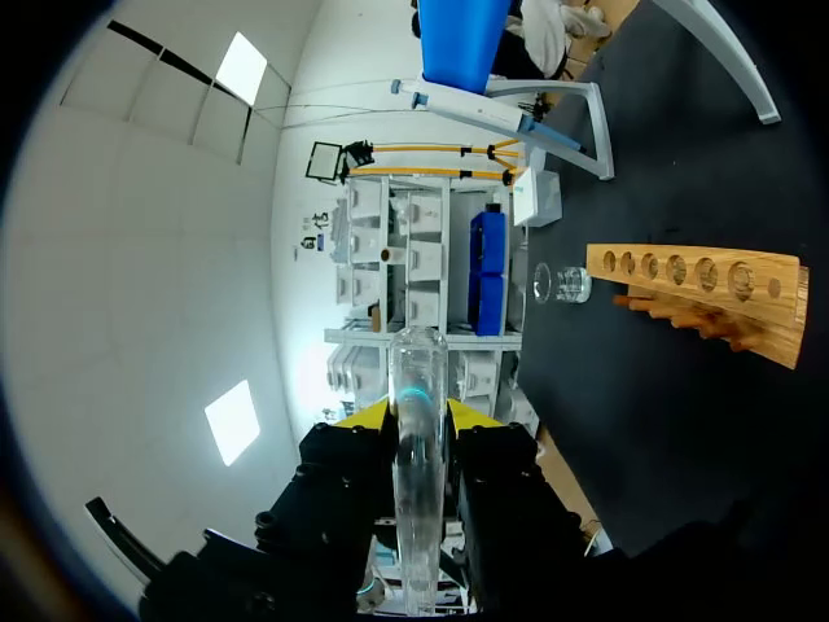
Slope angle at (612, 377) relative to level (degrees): 0
